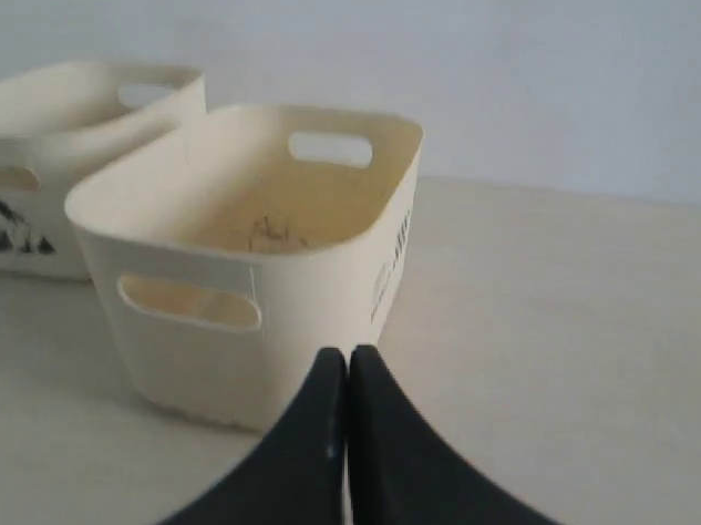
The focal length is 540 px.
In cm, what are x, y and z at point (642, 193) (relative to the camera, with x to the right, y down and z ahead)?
(31.2, -7.4, 58.6)

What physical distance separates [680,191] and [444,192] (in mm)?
241

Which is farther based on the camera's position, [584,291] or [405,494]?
[584,291]

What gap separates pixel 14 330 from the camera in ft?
1.408

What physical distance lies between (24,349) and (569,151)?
0.537 m

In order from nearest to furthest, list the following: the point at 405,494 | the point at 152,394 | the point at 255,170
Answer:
the point at 405,494 → the point at 152,394 → the point at 255,170

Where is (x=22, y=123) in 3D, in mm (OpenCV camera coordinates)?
(-313, -133, 521)

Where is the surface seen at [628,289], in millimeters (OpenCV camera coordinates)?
(227, 22, 451)

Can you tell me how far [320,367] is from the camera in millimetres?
105

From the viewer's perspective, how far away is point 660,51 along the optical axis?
1.661 feet

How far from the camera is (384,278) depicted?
364mm

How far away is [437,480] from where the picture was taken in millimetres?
71

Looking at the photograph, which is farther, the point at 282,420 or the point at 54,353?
the point at 54,353

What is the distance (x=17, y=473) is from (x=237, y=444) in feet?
0.410

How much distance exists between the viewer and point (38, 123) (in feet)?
1.758

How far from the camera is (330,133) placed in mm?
440

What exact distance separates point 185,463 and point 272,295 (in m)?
0.135

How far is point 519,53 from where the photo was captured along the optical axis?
54.0 centimetres

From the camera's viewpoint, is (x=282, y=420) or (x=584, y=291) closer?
(x=282, y=420)

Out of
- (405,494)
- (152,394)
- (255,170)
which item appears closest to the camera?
(405,494)

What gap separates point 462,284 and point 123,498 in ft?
0.957

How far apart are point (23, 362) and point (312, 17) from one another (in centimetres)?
42.3

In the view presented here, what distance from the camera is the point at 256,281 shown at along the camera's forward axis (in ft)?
0.803
